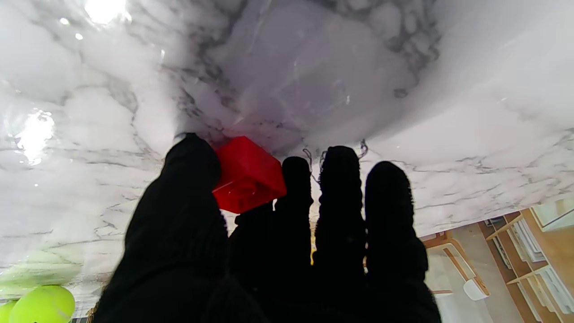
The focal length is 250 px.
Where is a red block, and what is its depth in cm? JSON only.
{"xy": [248, 175], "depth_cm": 9.9}
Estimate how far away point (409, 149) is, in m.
0.150
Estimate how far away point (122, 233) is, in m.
0.199
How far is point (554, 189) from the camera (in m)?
0.290
